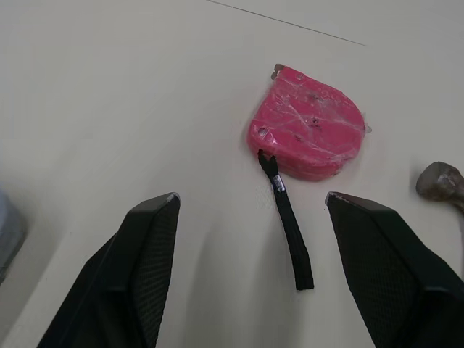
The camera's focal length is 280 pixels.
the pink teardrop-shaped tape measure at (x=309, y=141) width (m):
0.057
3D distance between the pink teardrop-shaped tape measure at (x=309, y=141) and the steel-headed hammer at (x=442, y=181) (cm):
7.3
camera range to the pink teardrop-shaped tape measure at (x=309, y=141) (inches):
5.7
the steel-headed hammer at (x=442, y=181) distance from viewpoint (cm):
14.6
